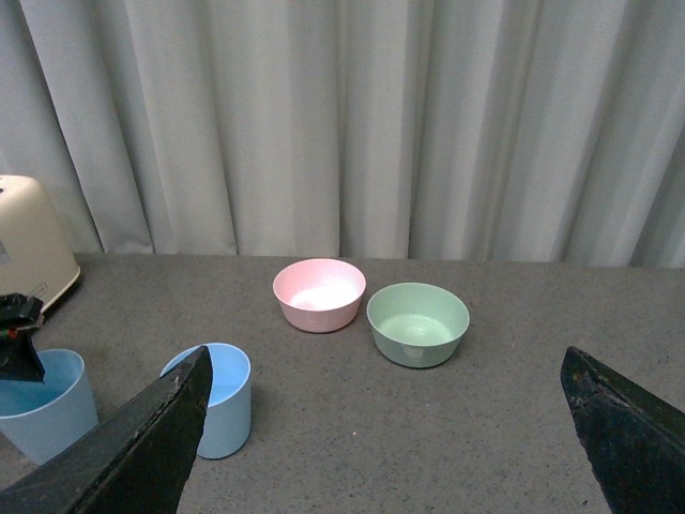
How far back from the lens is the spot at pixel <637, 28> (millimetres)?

About 549 mm.

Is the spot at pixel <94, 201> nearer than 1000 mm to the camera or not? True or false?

true

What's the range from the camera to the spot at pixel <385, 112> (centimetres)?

The depth is 59.0 cm.

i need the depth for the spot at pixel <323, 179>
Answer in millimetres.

It's 641 mm away.

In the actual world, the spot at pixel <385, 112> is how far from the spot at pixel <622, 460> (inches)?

~22.3 in

